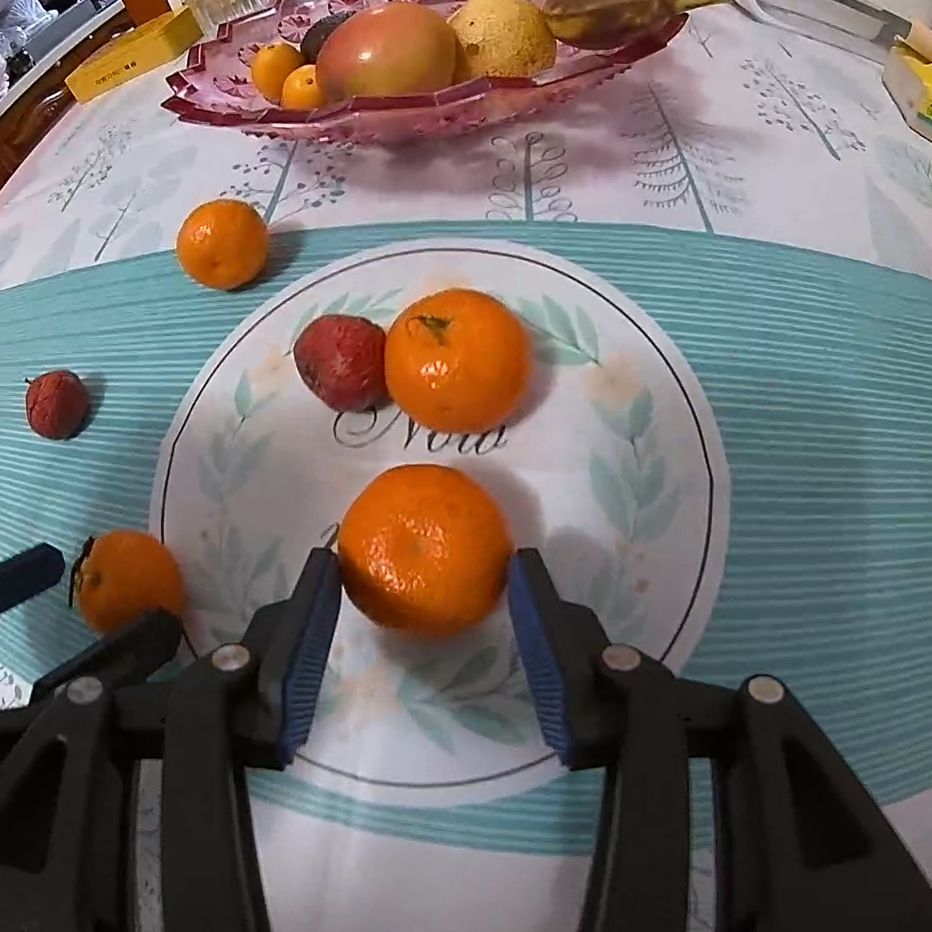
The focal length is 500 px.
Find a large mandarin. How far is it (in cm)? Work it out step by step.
Position in the image: (424, 548)
Opposite edges: (402, 633), (443, 466)
Apparent size = √((443 − 402)² + (633 − 466)²) = 172 px
True size ≈ 4.3 cm
Depth = focal length × true size / apparent size = 500 × 4.3 / 172 = 12.5 cm
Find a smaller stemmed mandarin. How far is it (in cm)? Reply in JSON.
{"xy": [129, 578], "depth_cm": 13.2}
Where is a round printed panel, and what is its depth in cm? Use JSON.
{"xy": [661, 455], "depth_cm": 14.8}
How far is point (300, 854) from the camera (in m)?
0.114
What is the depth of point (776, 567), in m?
0.126
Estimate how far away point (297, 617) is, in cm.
9.1
